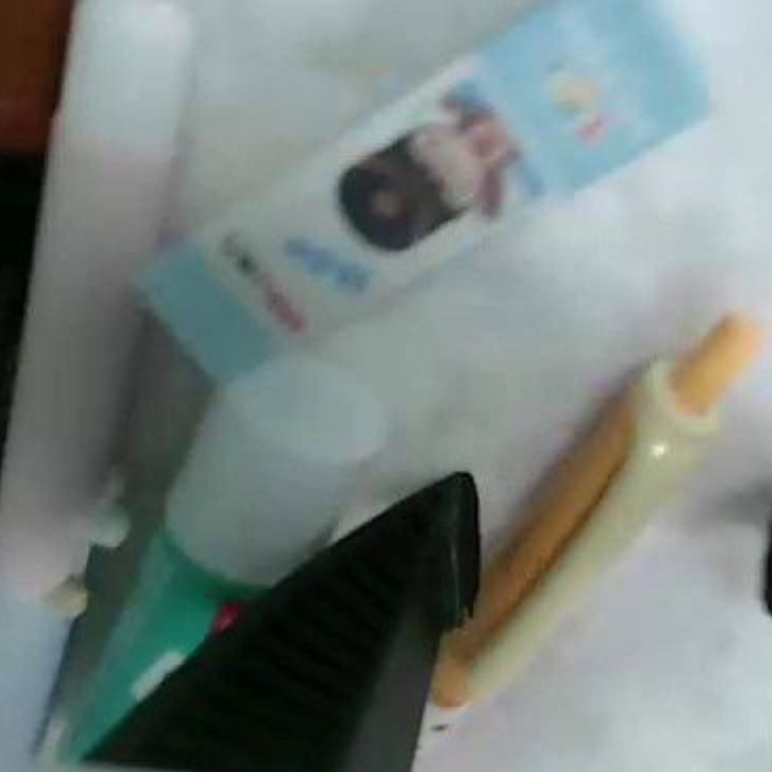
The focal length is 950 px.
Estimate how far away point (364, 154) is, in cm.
11.3
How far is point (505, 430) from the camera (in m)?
0.134
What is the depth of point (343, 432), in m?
0.125
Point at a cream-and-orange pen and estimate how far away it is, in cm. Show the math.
Pixel: (648, 438)
Opposite edges: (552, 477), (629, 541)
Apparent size = √((629 − 552)² + (541 − 477)²) = 100 px
Real size ≈ 1.4 cm
Depth = focal length × real size / apparent size = 950 × 1.4 / 100 = 13.3 cm
